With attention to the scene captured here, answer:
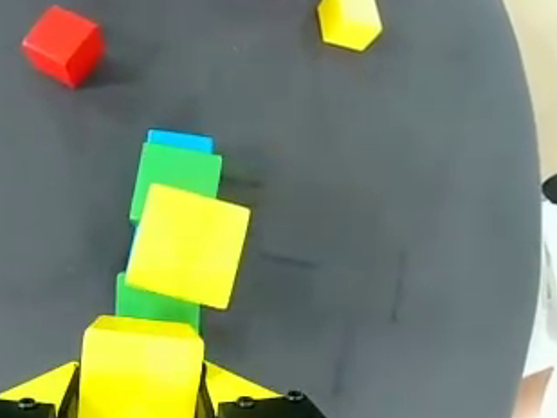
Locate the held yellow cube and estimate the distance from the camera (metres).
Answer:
[137,368], 0.077 metres

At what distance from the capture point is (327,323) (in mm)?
210

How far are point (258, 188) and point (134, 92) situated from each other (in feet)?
0.282

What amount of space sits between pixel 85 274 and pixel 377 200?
17.3 centimetres

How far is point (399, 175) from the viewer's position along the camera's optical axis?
0.240 metres

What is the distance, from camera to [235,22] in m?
0.220

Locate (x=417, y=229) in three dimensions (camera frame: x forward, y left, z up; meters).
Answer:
(0.240, -0.093, -0.012)

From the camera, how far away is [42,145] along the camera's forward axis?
0.171 m

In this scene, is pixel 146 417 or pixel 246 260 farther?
pixel 246 260

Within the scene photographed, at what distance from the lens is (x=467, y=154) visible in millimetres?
268

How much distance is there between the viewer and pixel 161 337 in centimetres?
8.1

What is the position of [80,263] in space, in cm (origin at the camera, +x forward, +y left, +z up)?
(17.0, 9.8, -2.8)

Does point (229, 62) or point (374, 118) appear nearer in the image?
point (229, 62)

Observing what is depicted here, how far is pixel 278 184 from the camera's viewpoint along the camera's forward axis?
0.211m

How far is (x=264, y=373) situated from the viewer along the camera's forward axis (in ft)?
0.636

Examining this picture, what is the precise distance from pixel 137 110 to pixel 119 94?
0.014 meters

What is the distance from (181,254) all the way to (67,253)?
0.102m

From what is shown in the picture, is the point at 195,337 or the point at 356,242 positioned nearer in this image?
the point at 195,337
